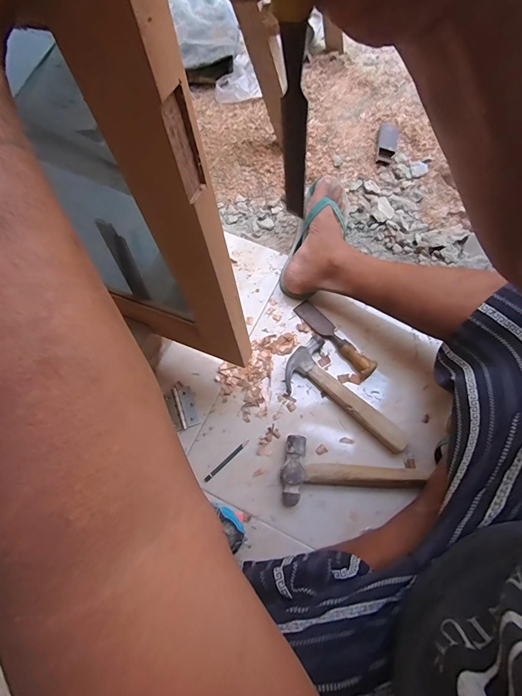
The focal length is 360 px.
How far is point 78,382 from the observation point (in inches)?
5.51

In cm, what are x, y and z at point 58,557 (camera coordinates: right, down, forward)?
(-6.9, 7.2, 12.2)

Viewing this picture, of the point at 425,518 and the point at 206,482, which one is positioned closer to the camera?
the point at 425,518

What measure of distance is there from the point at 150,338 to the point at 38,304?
541 mm

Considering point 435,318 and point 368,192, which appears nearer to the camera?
point 435,318

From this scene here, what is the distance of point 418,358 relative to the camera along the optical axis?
27.24 inches

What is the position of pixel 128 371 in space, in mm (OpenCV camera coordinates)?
(-60, 11, 162)

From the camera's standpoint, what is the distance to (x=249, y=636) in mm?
137

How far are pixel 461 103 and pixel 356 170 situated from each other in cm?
75.4

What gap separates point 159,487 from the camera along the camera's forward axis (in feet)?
0.499

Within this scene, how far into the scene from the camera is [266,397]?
667 mm

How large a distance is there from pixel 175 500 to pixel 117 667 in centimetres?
5.6

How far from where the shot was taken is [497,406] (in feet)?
1.583

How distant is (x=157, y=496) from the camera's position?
0.494 feet

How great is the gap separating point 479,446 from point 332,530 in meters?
0.268

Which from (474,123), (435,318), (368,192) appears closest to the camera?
(474,123)

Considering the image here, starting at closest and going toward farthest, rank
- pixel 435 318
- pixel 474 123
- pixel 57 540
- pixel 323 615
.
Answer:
1. pixel 57 540
2. pixel 474 123
3. pixel 323 615
4. pixel 435 318

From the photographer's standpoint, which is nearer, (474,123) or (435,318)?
(474,123)

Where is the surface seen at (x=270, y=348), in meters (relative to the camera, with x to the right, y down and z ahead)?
(0.018, 0.001, 0.701)

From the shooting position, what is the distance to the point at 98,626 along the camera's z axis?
12.0 centimetres

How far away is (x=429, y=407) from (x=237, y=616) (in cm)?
61.1

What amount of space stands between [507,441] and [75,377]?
0.506 metres

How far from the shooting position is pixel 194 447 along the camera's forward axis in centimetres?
64.1
